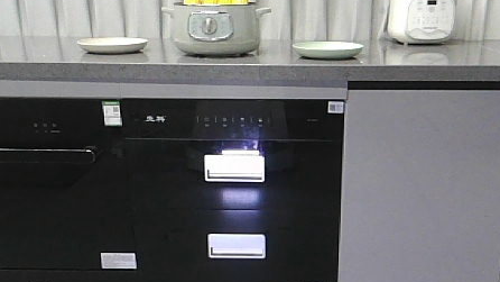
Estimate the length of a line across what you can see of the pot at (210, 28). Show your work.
Physical size ≈ 23.6 cm
Edge pixels: (171, 28), (258, 30)
Apparent size = √((258 - 171)² + (30 - 28)²) = 87 px
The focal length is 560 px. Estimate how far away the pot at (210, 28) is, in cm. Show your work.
Depth = focal length × physical size / apparent size = 560 × 23.6 / 87 = 151.9 cm
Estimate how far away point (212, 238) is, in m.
1.607
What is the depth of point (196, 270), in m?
1.648
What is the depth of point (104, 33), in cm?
201.8
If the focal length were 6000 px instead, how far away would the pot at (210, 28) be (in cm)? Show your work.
Depth = focal length × physical size / apparent size = 6000 × 23.6 / 87 = 1627.6 cm
